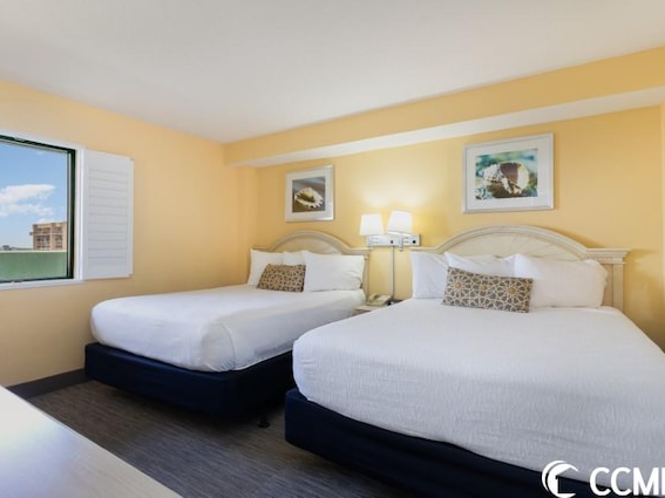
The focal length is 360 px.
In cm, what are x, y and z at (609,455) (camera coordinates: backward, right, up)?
(-125, 93, -69)

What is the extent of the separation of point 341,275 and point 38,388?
2777 millimetres

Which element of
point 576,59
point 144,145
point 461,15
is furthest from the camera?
point 144,145

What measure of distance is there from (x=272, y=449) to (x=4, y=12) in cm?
293

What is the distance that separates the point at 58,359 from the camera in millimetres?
3051

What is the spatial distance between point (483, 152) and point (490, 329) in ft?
6.41

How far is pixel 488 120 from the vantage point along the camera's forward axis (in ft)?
9.86

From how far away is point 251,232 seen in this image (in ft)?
15.8

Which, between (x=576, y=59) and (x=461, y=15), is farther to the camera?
(x=576, y=59)

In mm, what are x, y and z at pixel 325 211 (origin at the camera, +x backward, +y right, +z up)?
(-4288, -87, 442)

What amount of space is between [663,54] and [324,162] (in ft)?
9.68

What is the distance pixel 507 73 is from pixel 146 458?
11.5ft

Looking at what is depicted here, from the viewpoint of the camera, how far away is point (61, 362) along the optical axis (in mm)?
3071

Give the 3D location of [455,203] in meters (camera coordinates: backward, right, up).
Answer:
(-3.53, 1.18, 0.44)

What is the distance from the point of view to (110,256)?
338 cm

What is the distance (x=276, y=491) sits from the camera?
1804 millimetres

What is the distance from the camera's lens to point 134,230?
11.8ft

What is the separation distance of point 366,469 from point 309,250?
9.38 feet

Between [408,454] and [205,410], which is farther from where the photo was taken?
[205,410]

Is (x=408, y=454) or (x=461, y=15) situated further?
(x=461, y=15)

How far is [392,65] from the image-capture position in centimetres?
260

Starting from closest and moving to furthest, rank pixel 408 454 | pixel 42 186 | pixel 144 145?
pixel 408 454 < pixel 42 186 < pixel 144 145

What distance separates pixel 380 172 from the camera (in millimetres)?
3934
